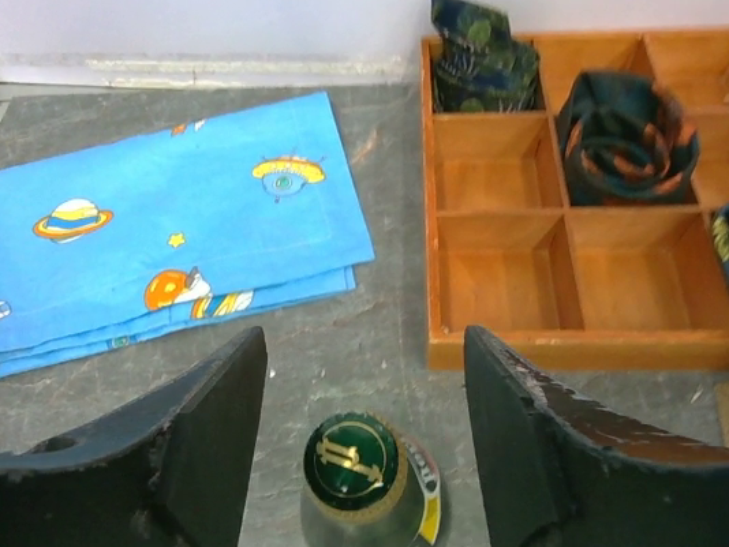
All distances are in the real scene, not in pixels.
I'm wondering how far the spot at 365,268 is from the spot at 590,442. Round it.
12 inches.
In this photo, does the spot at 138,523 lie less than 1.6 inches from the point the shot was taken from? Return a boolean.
False
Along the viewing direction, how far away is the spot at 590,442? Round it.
3 inches.
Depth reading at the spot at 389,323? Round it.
14 inches.
